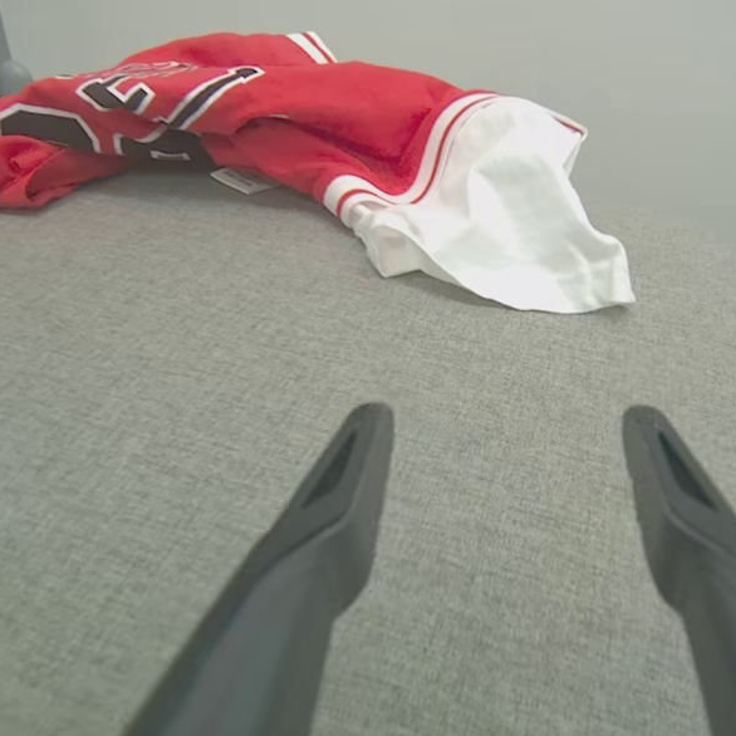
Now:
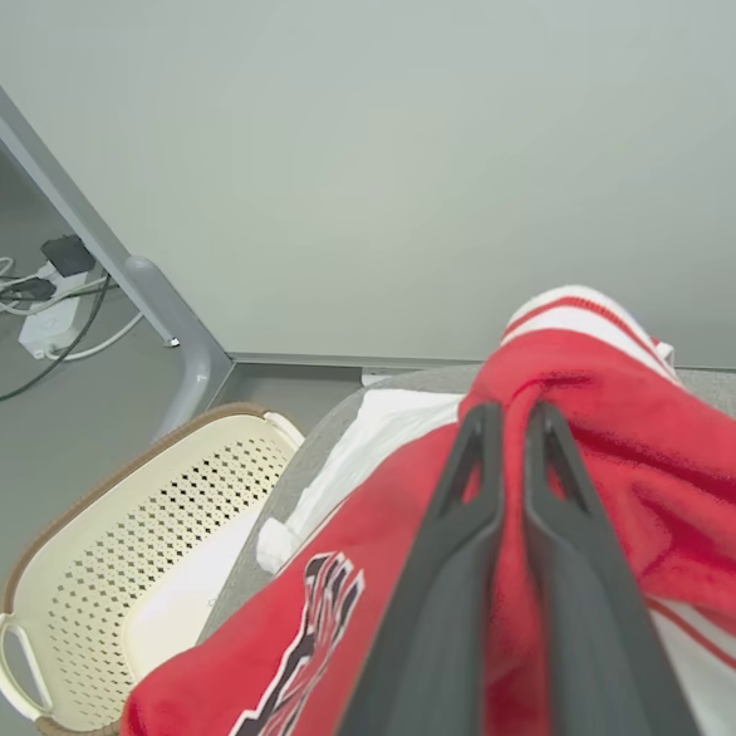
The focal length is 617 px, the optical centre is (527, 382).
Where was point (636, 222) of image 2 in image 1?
hidden
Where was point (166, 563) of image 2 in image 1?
out of view
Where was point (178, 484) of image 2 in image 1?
out of view
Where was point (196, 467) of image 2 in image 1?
hidden
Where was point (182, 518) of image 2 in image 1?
out of view
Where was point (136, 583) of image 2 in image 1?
out of view
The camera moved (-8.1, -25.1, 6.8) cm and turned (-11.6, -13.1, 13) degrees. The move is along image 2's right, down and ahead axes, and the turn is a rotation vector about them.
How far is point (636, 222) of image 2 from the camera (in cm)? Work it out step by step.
In image 1: hidden, so can't triangulate
Depth ≈ 53.7 cm
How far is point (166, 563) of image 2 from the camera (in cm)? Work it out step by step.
In image 1: out of view, so can't triangulate
Depth ≈ 60.1 cm
